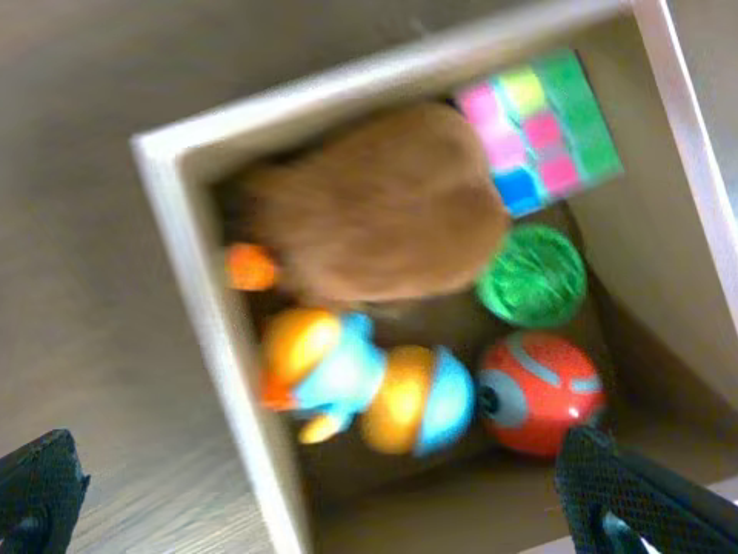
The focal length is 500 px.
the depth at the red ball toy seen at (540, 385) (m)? Approximately 0.233 m
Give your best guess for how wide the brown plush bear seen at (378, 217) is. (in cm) Approximately 9.4 cm
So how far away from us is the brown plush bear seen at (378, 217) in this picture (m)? Approximately 0.192 m
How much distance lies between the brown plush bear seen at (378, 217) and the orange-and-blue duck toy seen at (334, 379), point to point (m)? Approximately 0.074 m
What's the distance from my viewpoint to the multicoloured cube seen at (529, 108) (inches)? Approximately 8.5 in
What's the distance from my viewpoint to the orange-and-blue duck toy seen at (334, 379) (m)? Approximately 0.219 m
